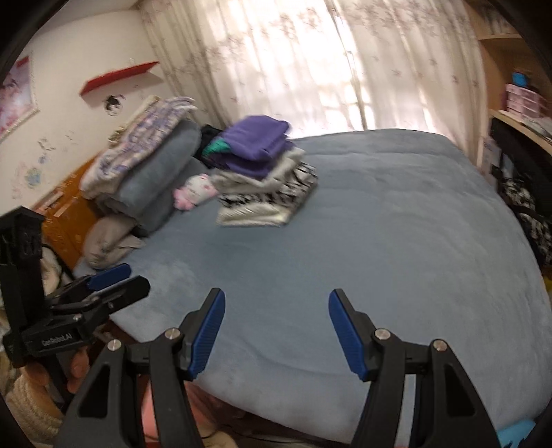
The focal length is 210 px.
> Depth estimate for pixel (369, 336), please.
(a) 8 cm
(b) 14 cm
a
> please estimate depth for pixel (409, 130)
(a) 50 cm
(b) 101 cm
b
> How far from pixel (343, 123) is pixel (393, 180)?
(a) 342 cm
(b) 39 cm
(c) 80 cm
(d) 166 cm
c
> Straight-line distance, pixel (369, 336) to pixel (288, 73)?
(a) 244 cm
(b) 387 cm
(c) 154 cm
c
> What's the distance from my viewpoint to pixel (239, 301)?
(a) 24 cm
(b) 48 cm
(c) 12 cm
b
